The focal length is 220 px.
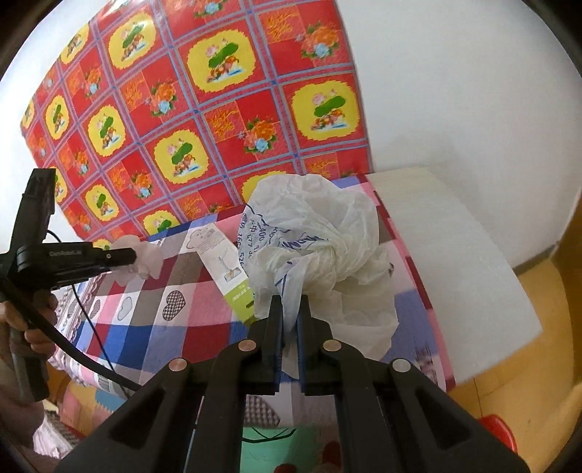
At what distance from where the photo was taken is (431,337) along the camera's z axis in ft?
0.636

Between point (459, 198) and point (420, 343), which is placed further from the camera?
point (459, 198)

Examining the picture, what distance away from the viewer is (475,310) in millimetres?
194

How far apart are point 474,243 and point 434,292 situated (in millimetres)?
126

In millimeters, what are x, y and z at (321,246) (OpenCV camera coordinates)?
(16, 1, 122)

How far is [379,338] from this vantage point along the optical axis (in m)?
0.118

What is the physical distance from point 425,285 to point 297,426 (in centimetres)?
21.8

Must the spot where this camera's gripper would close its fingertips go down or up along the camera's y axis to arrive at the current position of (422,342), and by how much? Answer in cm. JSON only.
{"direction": "down", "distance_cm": 6.8}

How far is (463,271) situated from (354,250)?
0.226 metres

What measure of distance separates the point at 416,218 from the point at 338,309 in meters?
0.284

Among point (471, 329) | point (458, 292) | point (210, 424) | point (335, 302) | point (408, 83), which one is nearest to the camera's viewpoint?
point (210, 424)

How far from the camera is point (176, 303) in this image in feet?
1.070

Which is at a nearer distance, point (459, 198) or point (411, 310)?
point (411, 310)

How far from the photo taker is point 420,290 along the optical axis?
240 mm

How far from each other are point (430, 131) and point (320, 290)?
45.5cm

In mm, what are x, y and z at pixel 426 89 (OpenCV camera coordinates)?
(271, -310, 309)

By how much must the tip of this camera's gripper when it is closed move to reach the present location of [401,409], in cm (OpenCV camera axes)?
(3.1, 1.3, -8.2)

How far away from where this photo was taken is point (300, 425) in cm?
16.2

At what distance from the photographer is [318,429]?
0.512 feet

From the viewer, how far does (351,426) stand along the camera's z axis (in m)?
0.042

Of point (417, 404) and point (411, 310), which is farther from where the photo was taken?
point (411, 310)

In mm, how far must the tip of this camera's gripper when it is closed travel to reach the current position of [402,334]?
156

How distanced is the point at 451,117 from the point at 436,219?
0.785 ft

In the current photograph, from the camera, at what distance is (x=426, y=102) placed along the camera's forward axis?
0.327 metres

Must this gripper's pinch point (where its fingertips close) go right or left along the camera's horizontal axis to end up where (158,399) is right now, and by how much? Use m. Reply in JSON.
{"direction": "left", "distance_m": 0.045}

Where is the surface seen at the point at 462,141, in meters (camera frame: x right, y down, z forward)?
(0.370, -0.222, 0.343)

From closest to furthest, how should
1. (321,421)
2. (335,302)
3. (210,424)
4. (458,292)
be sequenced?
(210,424)
(335,302)
(321,421)
(458,292)
